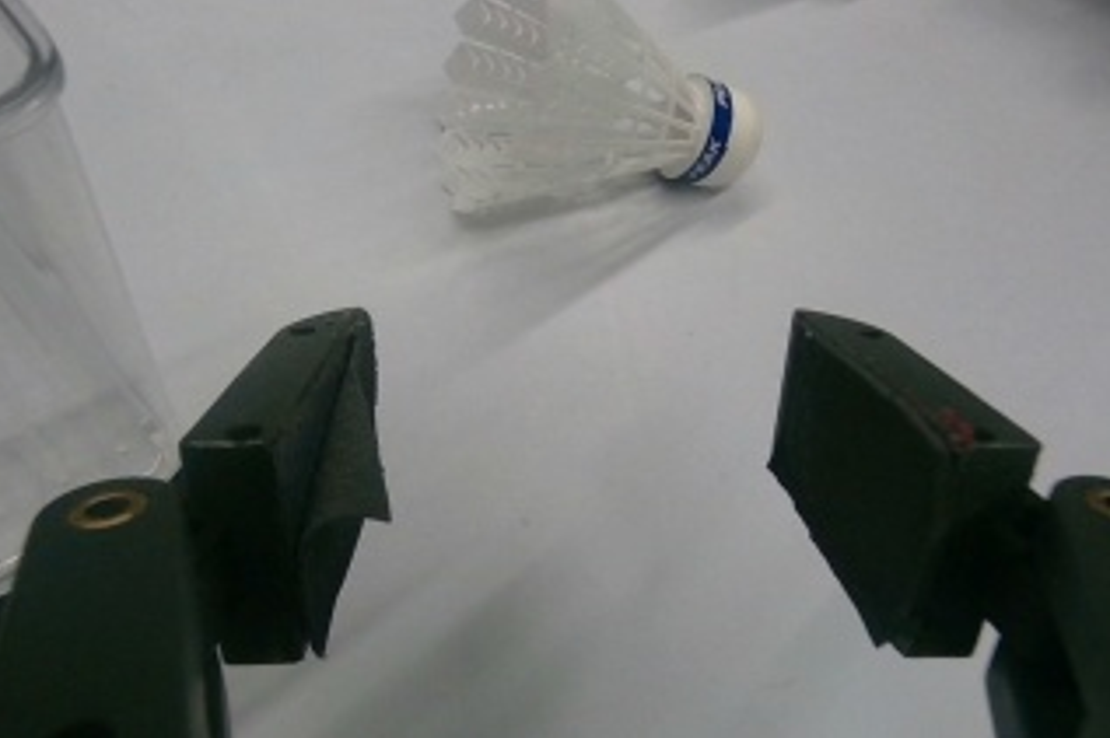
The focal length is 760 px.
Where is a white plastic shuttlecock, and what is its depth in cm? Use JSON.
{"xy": [579, 110], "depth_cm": 17.0}
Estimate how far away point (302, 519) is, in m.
0.081
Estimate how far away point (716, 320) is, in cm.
18.6
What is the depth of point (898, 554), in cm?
8.3
